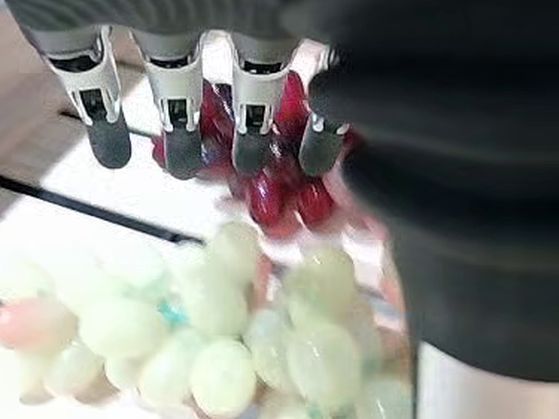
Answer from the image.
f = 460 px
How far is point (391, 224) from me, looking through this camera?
approximately 0.066 m
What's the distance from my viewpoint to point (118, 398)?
approximately 0.171 m
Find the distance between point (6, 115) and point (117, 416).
approximately 0.203 m
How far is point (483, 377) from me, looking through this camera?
approximately 0.067 m
